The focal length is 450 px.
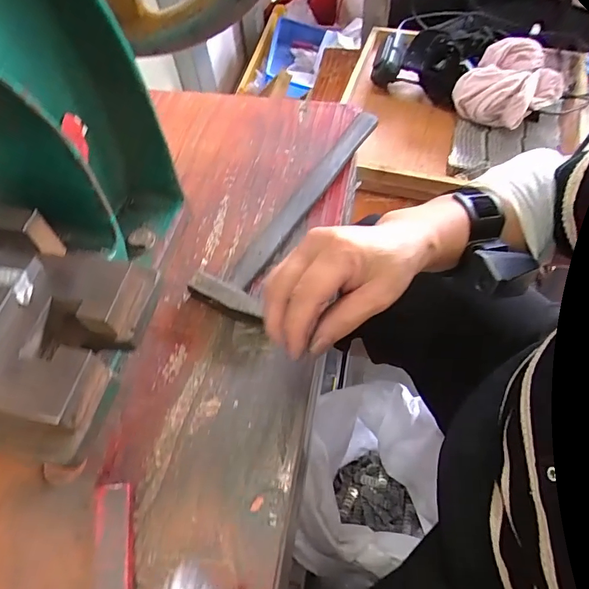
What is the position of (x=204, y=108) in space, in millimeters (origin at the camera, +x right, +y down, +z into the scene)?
(-108, -221, 532)

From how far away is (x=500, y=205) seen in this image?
360 millimetres

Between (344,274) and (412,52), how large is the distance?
751 mm

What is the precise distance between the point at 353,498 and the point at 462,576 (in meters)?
0.461

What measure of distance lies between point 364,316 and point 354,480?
0.717 m

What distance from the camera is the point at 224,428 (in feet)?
1.071

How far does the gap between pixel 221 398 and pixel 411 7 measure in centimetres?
104.8

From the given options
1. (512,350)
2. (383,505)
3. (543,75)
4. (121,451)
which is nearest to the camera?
(121,451)

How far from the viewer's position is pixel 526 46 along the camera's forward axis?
0.714m

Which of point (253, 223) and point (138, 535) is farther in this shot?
point (253, 223)

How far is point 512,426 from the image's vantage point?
356 mm

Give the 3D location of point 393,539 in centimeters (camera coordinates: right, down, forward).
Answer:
(14.5, 35.8, 65.3)

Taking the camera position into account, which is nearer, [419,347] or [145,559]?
[145,559]

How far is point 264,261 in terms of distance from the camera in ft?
1.285

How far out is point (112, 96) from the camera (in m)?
0.344

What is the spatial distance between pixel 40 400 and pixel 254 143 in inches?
13.82

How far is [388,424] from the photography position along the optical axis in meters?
0.805

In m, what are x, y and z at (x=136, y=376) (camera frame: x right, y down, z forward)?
(-0.125, 0.065, 0.352)

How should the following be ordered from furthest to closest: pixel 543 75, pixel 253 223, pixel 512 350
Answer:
pixel 543 75
pixel 512 350
pixel 253 223

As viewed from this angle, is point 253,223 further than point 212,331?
Yes

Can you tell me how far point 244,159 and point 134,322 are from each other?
10.38 inches

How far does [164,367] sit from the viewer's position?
1.166ft

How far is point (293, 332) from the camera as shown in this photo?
268mm
